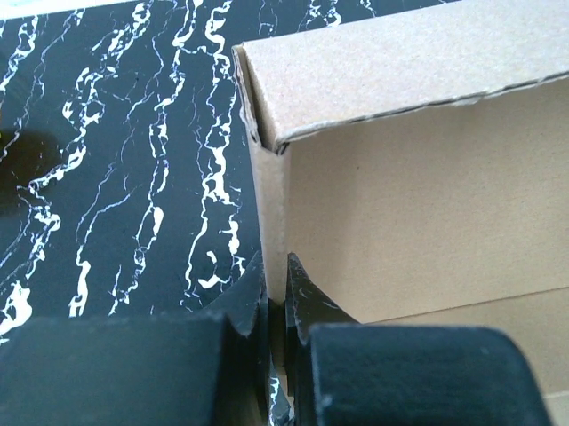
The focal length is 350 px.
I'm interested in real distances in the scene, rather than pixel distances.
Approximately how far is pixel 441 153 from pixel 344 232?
0.179 feet

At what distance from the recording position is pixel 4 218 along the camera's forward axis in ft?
1.052

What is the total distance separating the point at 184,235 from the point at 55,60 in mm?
320

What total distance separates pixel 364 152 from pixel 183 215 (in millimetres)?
196

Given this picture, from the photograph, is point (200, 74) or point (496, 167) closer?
point (496, 167)

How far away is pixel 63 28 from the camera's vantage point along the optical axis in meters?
0.454

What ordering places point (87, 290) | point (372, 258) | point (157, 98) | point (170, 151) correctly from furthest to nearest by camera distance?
point (157, 98) → point (170, 151) → point (87, 290) → point (372, 258)

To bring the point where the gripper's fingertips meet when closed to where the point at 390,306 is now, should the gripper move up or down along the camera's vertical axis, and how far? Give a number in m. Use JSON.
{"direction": "down", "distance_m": 0.034}

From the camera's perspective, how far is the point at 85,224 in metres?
0.305

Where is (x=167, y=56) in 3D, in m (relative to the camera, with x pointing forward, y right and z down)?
(0.397, -0.136, -0.185)

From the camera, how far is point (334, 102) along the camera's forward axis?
0.077m

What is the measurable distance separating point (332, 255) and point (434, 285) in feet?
0.211

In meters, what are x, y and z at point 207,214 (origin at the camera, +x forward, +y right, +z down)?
(0.292, -0.066, -0.002)

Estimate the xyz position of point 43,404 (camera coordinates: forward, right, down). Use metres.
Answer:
(0.030, -0.021, 0.016)

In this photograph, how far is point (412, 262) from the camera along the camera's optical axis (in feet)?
0.585

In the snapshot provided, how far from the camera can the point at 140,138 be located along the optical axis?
34.4cm

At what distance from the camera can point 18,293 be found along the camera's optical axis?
11.13 inches

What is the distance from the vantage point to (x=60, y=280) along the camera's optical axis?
11.12 inches

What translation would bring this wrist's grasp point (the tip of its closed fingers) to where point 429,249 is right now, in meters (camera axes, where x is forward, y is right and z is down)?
(0.024, 0.074, -0.002)

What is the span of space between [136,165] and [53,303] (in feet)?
0.450

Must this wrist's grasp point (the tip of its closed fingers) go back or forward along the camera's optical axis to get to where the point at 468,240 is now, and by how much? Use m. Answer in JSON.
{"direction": "forward", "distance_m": 0.022}

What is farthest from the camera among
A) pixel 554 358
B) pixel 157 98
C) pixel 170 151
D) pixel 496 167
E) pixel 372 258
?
pixel 157 98

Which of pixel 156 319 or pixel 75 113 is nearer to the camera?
pixel 156 319

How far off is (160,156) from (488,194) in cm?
27.7

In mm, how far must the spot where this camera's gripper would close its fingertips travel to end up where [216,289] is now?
128

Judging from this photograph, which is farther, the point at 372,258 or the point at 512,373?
the point at 372,258

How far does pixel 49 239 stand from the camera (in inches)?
11.93
